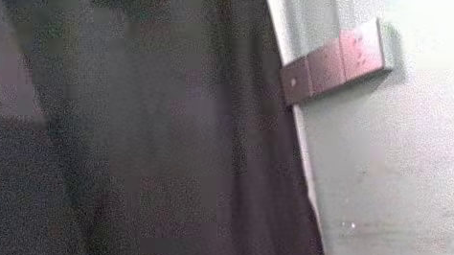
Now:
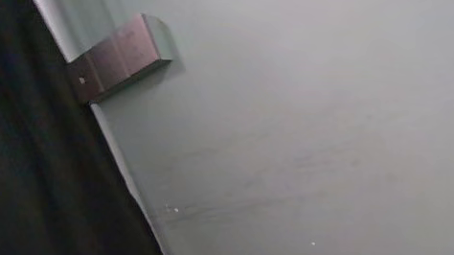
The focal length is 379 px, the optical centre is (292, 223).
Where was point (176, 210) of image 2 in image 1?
[353, 225]
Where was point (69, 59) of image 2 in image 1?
[285, 62]
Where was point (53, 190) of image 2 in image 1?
[243, 183]
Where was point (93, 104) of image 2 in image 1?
[295, 106]
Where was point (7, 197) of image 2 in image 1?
[206, 183]
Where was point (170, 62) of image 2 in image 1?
[390, 71]
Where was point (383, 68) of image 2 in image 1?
out of view
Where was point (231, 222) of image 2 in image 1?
[414, 252]
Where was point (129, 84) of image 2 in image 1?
[338, 91]
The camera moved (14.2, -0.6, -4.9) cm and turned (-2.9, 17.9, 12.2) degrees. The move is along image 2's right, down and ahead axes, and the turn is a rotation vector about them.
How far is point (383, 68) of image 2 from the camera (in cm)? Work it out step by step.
Same point in image 1: out of view, so can't triangulate
Depth by eye ≈ 60.8 cm
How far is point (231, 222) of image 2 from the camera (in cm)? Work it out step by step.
Same point in image 1: (414, 252)
Lens distortion: small
Without the rotation = (414, 252) rotated by (2.9, -17.9, -12.2) degrees = (294, 219)
Shift in x = 294 − 231 = 63 px
Pixels from centre = 294 − 292 = 2 px
Depth = (focal length × move right − pixels from centre × move ahead) / shift = (379 × 14.2 − 2 × (-4.9)) / 63 = (5381.8 − (-9.8)) / 63 = 5391.6 / 63 = 85.6 cm
